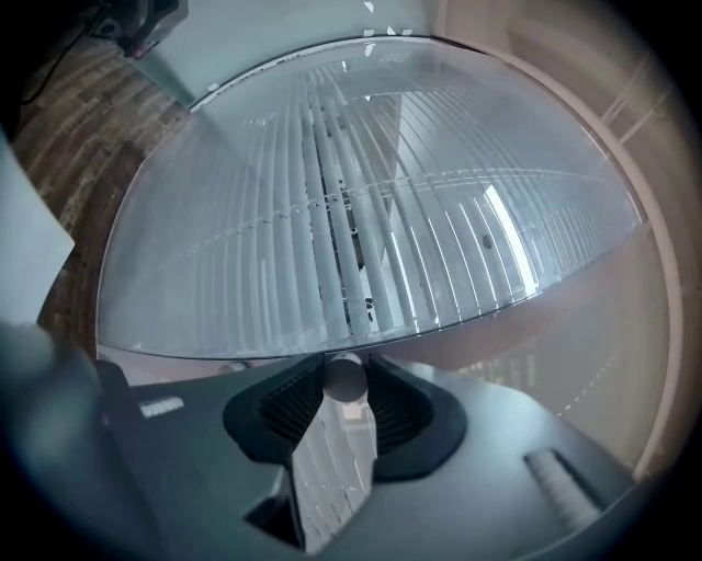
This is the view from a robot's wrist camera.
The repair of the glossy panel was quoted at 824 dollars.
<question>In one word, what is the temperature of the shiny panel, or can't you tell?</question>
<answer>Unknown</answer>
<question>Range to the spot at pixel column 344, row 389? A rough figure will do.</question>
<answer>approx. 10 cm</answer>
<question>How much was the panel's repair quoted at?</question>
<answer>The repair was quoted at 824 dollars.</answer>
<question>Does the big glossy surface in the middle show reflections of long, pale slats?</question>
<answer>Yes, it does.</answer>
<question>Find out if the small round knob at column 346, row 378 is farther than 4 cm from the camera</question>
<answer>yes</answer>
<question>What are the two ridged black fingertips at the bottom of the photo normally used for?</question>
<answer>They are used for gripping and holding objects.</answer>
